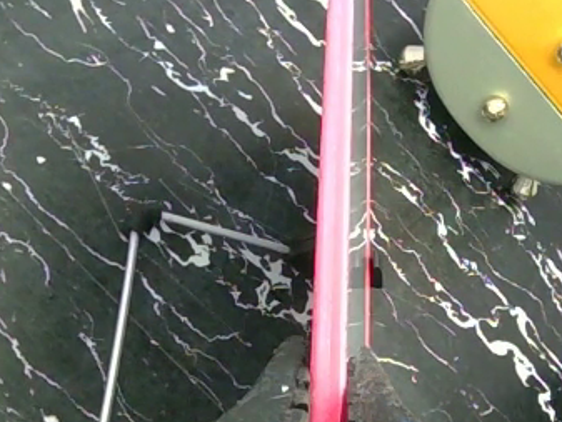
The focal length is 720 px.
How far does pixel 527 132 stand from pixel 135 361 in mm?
388

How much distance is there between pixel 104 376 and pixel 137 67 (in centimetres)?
21.1

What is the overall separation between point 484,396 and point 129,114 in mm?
315

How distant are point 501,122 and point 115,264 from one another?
36.1 centimetres

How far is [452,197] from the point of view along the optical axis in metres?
0.606

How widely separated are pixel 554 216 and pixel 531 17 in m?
0.215

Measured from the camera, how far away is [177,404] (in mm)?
380

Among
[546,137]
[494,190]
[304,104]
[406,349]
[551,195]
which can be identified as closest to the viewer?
[406,349]

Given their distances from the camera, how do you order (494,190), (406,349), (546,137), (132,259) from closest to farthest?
(132,259), (406,349), (546,137), (494,190)

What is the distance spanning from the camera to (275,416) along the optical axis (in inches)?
3.81

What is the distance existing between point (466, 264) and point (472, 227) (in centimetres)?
4.3

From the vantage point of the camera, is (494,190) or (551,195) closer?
(494,190)

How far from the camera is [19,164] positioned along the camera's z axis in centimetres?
40.3

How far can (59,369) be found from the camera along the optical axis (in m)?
0.357

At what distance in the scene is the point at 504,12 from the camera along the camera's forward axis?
0.562m

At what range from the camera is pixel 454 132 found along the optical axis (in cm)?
65.5

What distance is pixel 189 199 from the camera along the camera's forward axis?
0.453 m

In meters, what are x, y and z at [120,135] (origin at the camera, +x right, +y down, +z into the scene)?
(-0.095, -0.044, 0.449)

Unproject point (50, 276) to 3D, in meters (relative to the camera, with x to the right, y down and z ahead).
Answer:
(-0.118, 0.034, 0.380)

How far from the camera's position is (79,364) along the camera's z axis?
364mm

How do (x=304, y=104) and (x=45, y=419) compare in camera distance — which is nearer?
(x=45, y=419)

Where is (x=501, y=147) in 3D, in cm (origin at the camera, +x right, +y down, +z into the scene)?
(19.3, -5.5, 62.1)

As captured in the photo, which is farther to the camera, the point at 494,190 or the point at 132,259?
the point at 494,190
